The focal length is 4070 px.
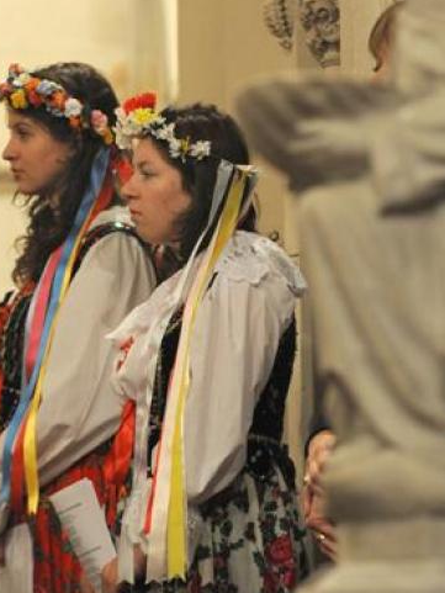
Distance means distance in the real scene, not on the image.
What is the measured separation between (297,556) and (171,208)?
83 cm

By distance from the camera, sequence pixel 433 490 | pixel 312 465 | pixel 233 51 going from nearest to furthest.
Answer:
pixel 433 490 < pixel 312 465 < pixel 233 51

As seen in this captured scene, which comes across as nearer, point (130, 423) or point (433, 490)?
point (433, 490)

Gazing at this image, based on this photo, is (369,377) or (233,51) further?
(233,51)

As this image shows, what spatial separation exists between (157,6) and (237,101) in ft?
43.2

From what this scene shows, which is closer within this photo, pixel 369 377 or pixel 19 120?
pixel 369 377

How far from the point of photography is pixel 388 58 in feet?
22.3

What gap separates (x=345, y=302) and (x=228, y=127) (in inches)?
171

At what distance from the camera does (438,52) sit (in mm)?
3907

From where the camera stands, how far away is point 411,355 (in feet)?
12.6

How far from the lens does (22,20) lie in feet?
55.3

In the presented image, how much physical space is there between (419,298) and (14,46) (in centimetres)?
1303

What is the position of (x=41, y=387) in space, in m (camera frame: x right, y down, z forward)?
(-0.39, 0.20, 8.74)

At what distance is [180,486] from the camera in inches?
292

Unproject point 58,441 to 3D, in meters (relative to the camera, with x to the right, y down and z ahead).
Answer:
(-0.35, 0.31, 8.64)

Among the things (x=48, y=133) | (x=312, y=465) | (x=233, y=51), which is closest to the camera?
(x=312, y=465)

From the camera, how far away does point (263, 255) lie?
7786 millimetres

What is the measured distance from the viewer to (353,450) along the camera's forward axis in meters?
3.90

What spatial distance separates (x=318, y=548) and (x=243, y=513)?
1.64 ft

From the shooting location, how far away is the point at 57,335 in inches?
346

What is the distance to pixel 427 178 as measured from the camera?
3.83 metres

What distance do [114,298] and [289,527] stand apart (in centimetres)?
130

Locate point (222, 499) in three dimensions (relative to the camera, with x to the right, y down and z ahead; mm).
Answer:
(0, 378, 7560)
